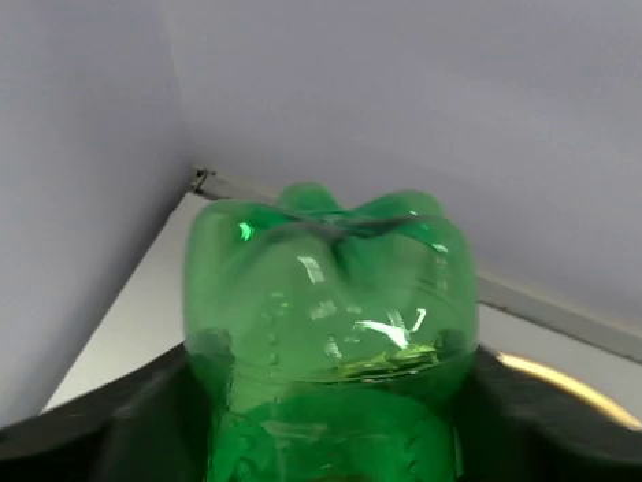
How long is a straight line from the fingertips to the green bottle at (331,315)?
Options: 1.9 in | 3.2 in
1.9 in
